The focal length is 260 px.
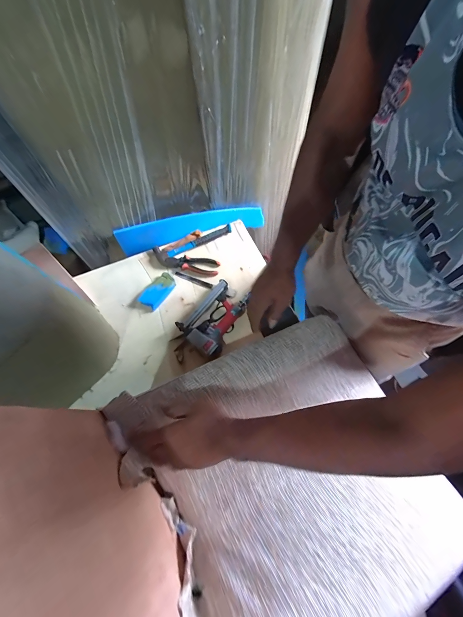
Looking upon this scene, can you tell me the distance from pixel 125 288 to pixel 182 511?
613 millimetres

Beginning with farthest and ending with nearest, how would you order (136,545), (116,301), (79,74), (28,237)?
(28,237), (116,301), (79,74), (136,545)

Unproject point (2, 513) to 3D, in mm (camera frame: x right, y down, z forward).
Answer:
(-199, 179, 228)

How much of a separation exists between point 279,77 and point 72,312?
0.740 metres

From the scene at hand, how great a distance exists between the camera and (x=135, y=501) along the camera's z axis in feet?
1.452

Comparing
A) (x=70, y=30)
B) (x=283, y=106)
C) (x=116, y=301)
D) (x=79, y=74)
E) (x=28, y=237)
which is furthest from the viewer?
(x=28, y=237)

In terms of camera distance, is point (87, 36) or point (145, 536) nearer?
point (145, 536)

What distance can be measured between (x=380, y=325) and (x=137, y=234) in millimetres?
736

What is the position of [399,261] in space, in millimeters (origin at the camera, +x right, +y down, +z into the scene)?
(217, -60, 338)

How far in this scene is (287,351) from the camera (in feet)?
1.785

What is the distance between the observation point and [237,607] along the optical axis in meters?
0.410

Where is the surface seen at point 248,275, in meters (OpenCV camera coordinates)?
(0.053, -0.107, 0.837)

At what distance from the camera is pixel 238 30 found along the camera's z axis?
1.703 feet

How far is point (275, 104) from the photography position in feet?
2.196

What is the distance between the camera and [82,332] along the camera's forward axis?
64.2 centimetres

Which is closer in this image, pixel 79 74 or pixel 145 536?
pixel 145 536

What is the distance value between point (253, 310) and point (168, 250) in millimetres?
470

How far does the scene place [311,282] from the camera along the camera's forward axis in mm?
793

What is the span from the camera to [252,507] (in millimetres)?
506

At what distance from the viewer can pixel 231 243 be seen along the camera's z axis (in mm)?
909

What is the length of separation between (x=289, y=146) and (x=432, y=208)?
0.675 m

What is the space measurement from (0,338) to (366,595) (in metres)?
0.688

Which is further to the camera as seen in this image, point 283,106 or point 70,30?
point 283,106
